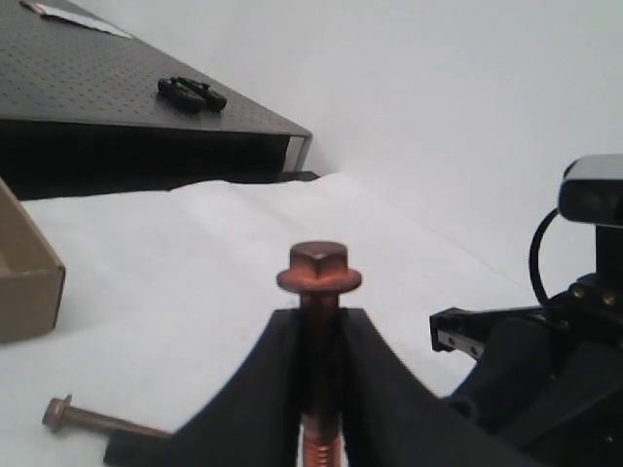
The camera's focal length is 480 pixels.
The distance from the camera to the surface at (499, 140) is 28 inches.
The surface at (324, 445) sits 4 inches from the camera.
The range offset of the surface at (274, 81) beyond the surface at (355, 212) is 8 inches.
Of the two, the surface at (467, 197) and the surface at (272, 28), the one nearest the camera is the surface at (467, 197).
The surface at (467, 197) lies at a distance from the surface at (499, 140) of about 4 inches.
